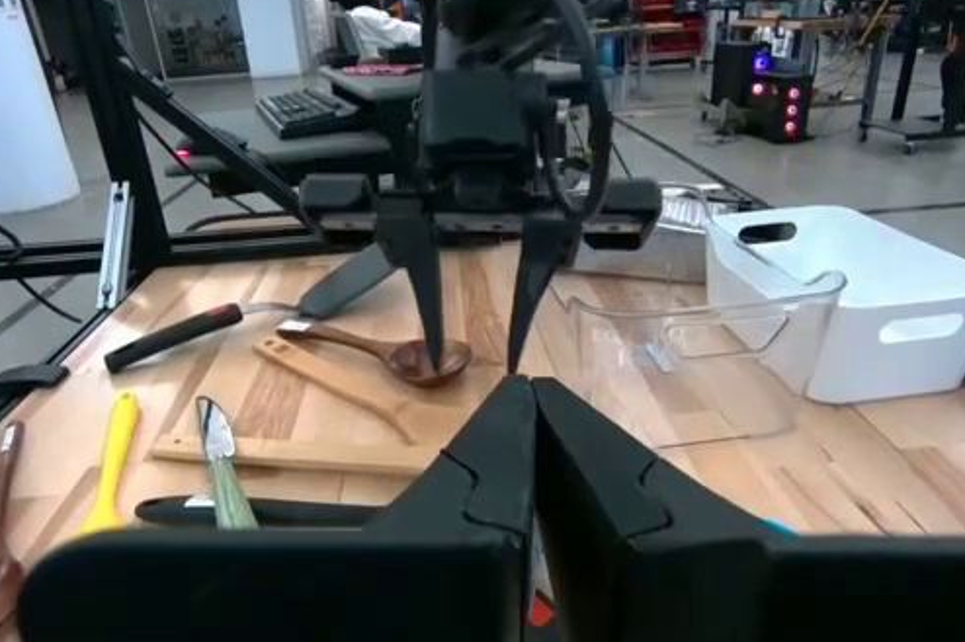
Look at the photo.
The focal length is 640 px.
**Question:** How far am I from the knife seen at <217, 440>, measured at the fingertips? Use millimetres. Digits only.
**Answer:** 386

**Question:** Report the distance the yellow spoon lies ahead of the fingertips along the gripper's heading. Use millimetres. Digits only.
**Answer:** 229

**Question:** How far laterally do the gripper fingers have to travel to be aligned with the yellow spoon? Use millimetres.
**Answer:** left: 239

